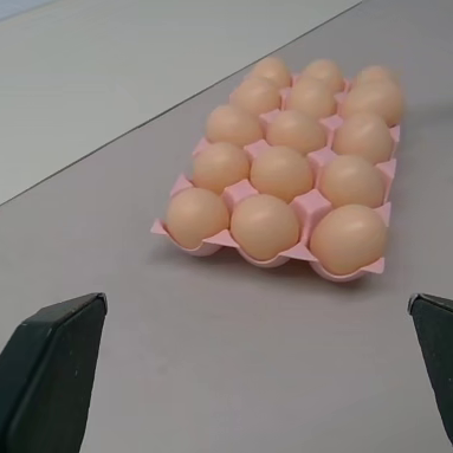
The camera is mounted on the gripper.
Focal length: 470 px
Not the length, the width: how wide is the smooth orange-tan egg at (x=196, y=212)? about 4 cm
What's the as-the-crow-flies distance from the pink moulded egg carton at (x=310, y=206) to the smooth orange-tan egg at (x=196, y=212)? about 7 cm
